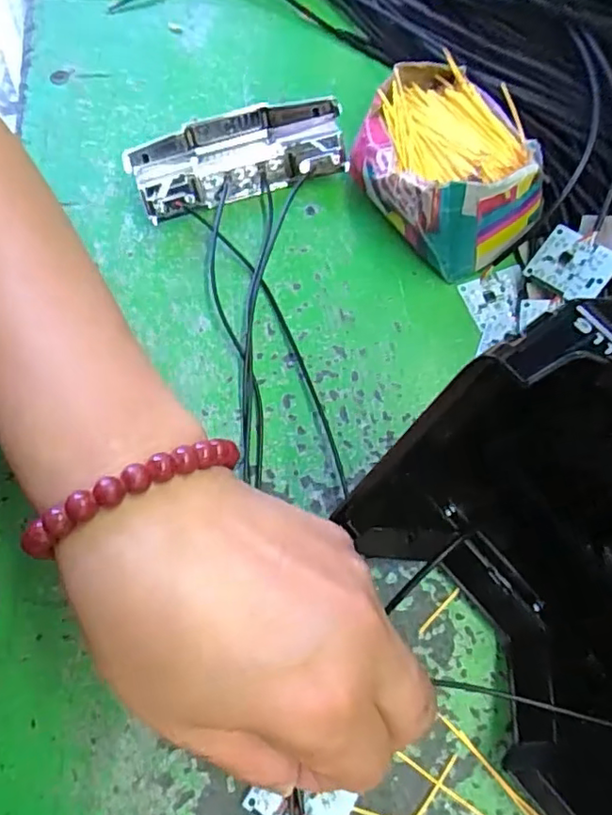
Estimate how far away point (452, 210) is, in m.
0.25
